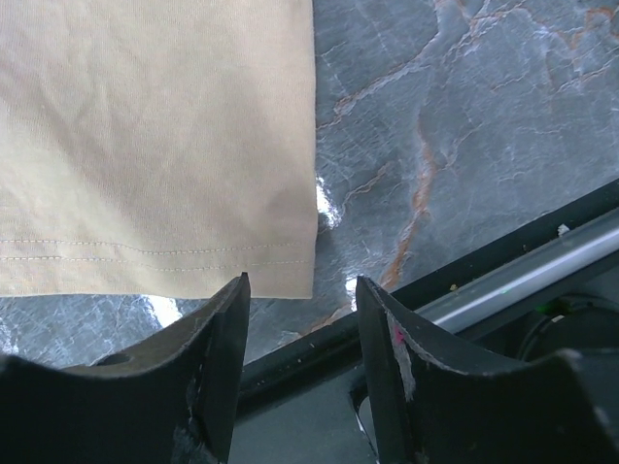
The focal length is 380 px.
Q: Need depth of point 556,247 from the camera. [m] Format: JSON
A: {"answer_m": 0.188}
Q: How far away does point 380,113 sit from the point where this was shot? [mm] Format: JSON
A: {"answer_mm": 165}
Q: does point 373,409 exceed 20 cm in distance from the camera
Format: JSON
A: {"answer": false}
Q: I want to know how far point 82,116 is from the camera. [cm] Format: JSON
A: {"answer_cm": 14.9}
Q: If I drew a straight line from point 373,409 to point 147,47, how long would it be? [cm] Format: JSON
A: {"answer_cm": 15.7}
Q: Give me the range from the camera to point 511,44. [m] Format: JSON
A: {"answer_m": 0.169}
